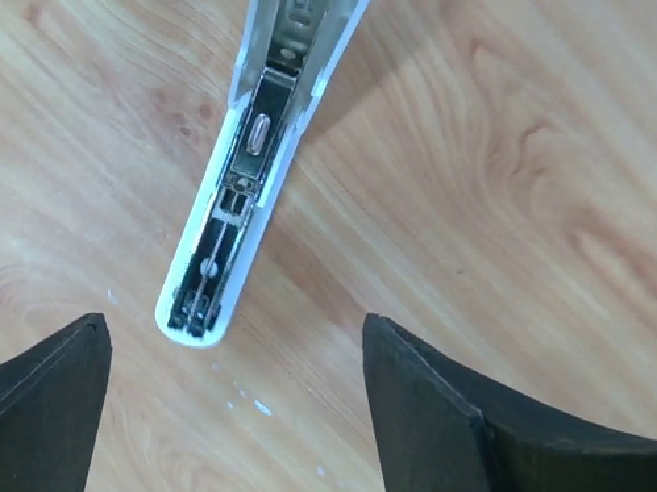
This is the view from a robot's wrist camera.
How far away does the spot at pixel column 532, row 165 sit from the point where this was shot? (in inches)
9.7 inches.
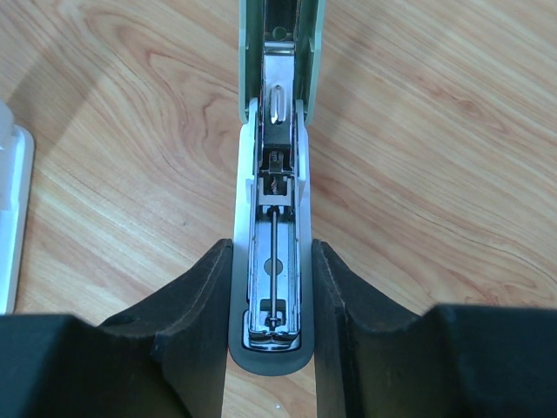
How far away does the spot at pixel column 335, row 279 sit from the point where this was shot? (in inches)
4.0 inches.
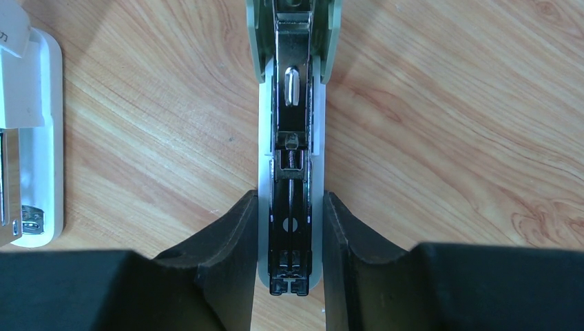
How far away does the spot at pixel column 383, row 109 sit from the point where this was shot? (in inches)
5.7 inches.
